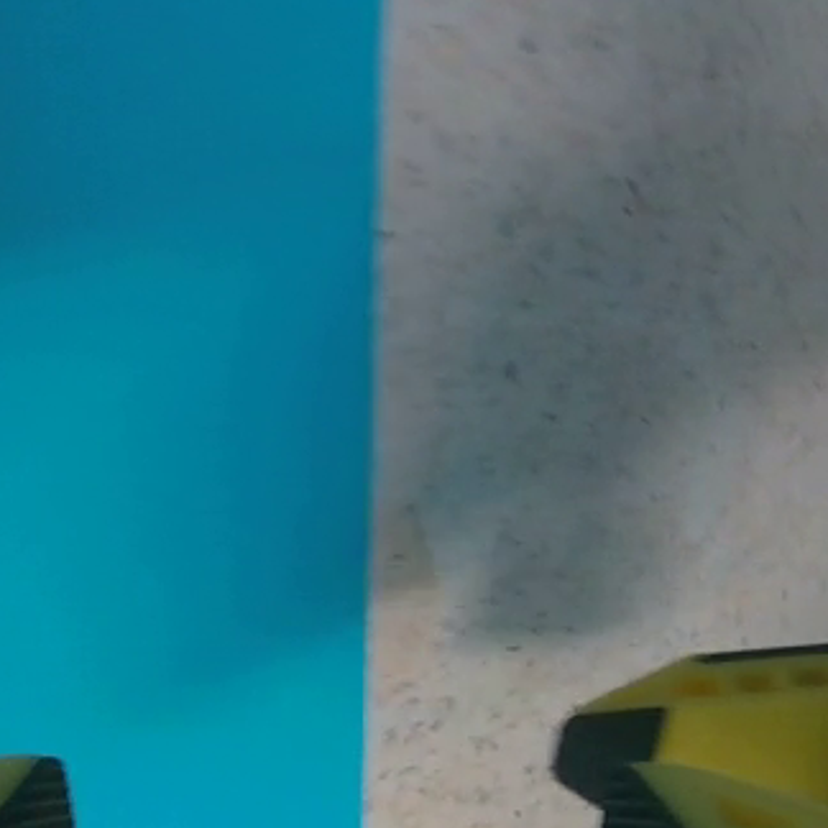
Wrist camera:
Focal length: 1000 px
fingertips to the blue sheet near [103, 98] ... 10.5 cm.
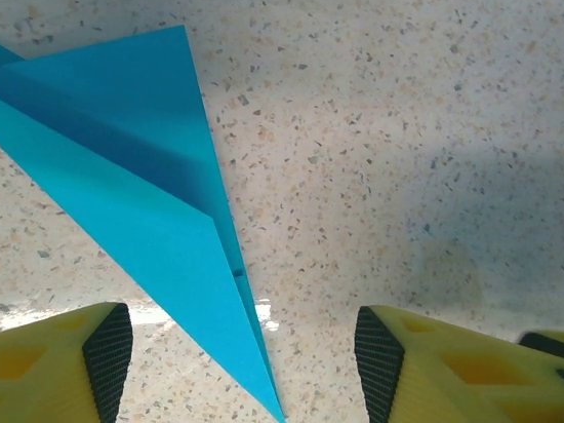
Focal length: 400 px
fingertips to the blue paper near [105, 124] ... 9.2 cm.
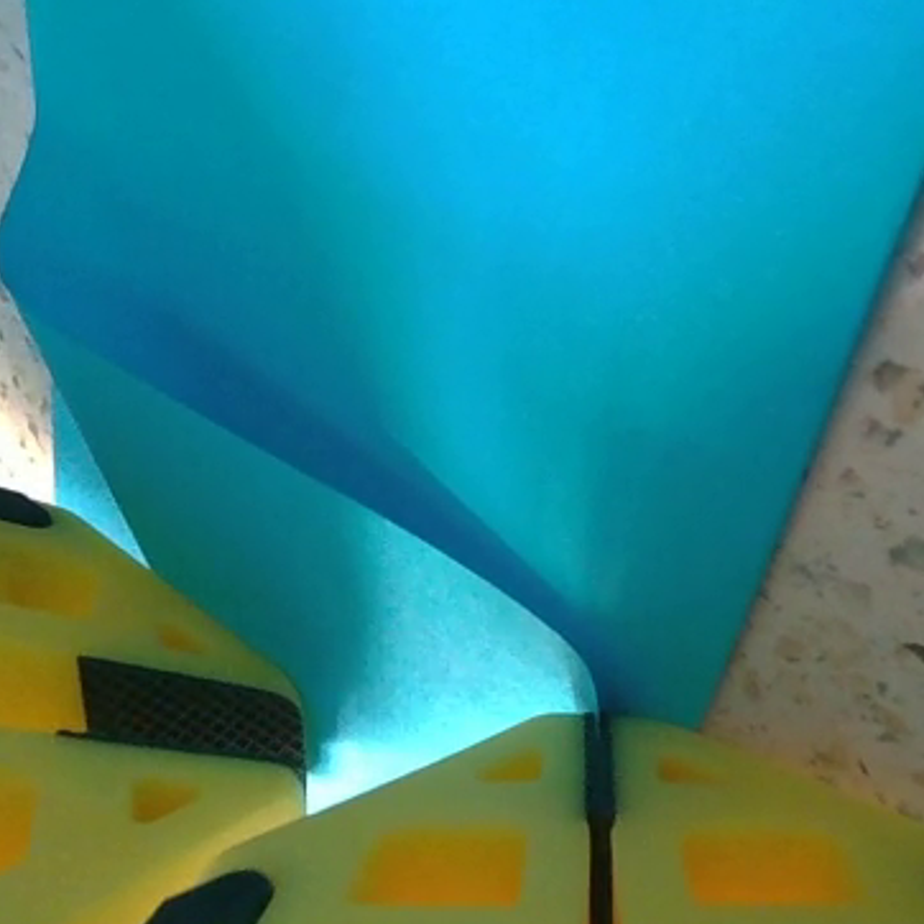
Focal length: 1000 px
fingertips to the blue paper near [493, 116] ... 5.9 cm.
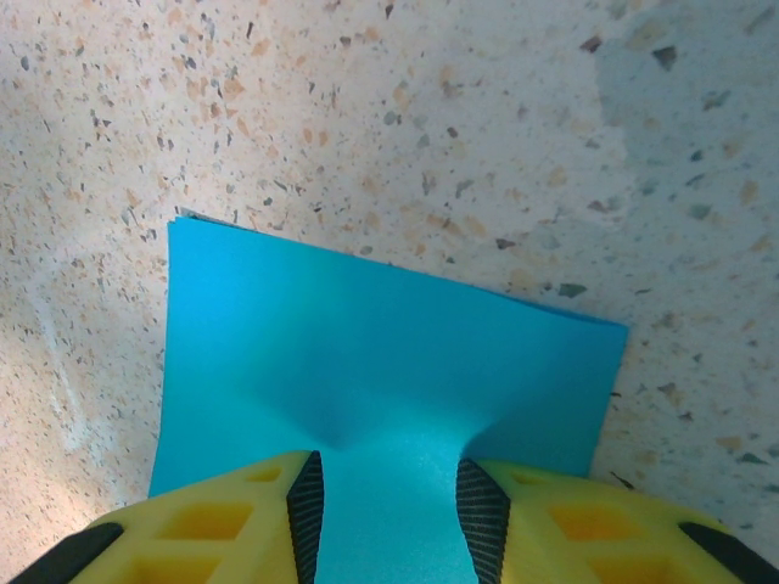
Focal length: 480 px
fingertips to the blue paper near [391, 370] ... 2.1 cm.
